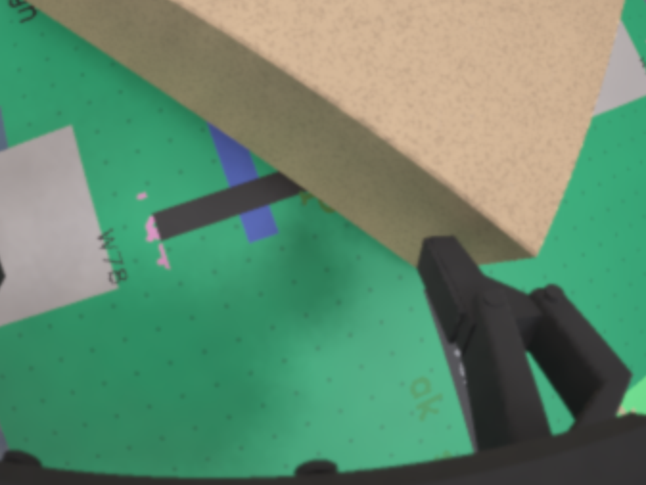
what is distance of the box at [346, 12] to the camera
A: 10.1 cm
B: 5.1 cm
A
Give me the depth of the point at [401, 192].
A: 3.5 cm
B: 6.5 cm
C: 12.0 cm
C
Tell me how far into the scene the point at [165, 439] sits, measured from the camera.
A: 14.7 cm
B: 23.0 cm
A
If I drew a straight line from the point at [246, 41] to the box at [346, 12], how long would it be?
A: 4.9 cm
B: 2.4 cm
B
